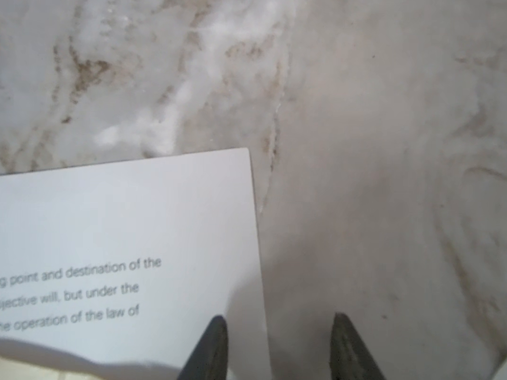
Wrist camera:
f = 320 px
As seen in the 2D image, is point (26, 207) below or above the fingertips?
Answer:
In the 2D image, point (26, 207) is above the fingertips.
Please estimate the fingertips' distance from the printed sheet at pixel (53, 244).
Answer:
The printed sheet at pixel (53, 244) lies roughly 7.4 centimeters from the fingertips.
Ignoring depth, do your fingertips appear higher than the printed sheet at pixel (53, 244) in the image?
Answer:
No.
